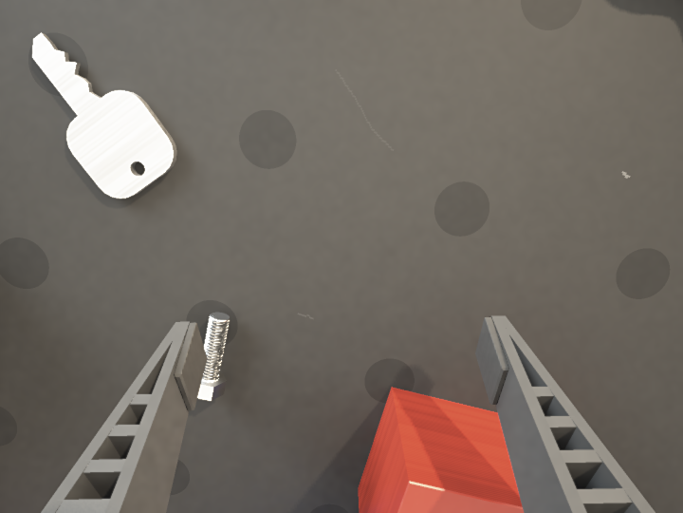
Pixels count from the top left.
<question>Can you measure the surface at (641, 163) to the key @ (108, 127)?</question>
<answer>14.4 cm</answer>
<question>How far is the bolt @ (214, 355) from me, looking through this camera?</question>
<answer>13.9 cm</answer>
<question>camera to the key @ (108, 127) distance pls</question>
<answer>12.6 cm</answer>
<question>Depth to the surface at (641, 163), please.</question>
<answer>13.1 cm</answer>
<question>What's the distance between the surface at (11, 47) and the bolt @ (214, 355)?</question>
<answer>9.7 cm</answer>
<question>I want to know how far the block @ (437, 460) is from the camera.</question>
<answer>12.0 cm</answer>
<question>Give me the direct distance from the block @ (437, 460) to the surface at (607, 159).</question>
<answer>9.2 cm</answer>
